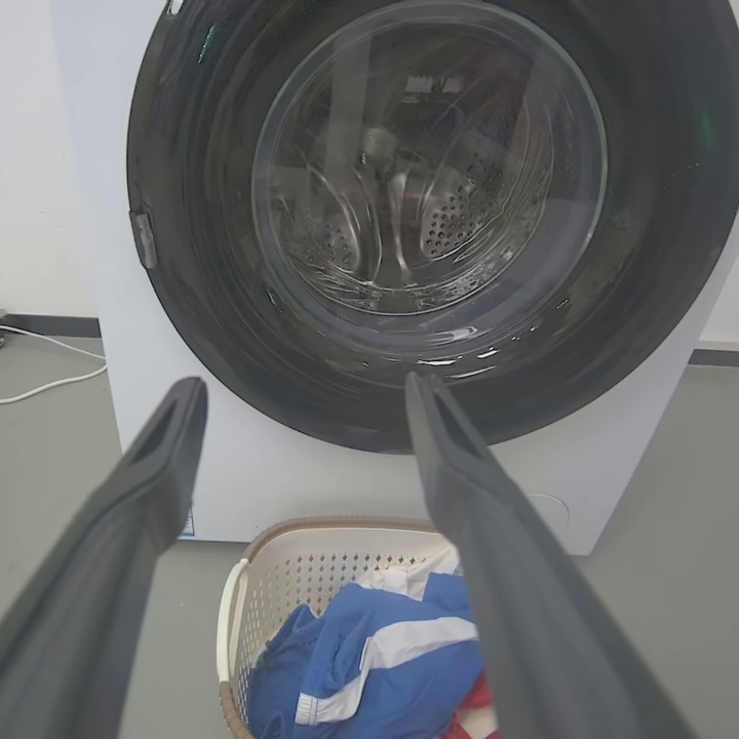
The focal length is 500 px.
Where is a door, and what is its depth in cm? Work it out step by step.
Location: (676, 206)
Endpoints: (130, 226), (731, 226)
Size in the image = 731 - 130 = 601 px
Actual size ~ 48.7 cm
Distance = focal length * actual size / size in the image = 500 * 48.7 / 601 = 40.5 cm
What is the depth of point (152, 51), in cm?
35.9
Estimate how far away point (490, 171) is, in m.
0.457
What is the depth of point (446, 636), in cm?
46.9
